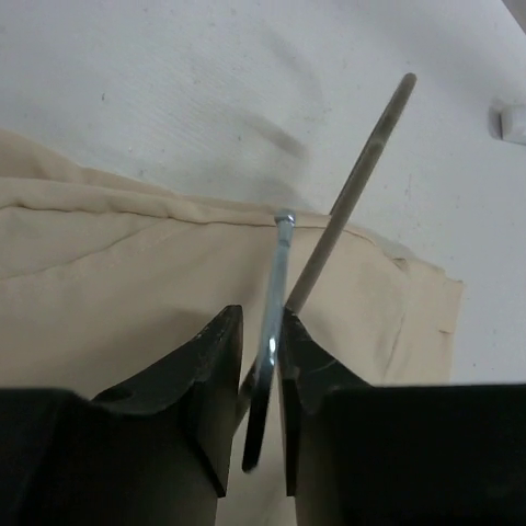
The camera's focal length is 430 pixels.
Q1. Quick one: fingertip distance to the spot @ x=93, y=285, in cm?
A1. 10.6 centimetres.

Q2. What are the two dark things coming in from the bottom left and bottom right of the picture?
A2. Black gripper jaws

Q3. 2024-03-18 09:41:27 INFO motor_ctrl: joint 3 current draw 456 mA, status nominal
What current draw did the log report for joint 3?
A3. 456 mA

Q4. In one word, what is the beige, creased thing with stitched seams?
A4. Fabric

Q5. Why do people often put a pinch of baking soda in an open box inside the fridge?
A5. It helps absorb unpleasant smells.

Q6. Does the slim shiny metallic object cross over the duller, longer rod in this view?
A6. Yes, the shiny object crosses over the duller rod.

